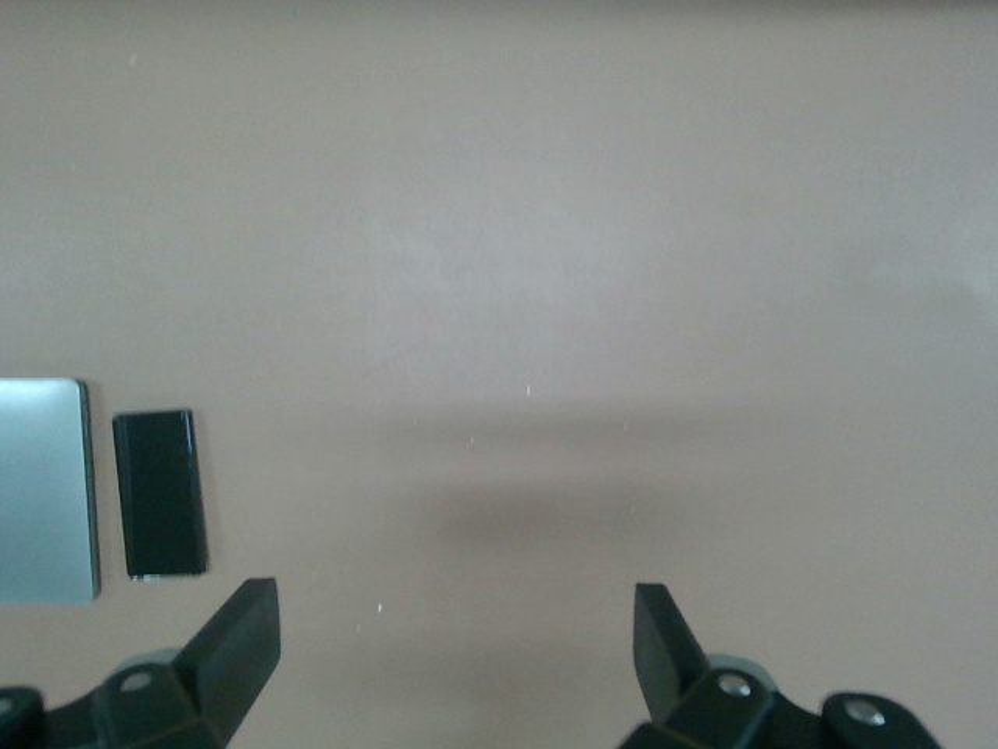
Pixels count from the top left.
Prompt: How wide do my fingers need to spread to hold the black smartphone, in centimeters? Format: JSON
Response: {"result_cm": 7.6}

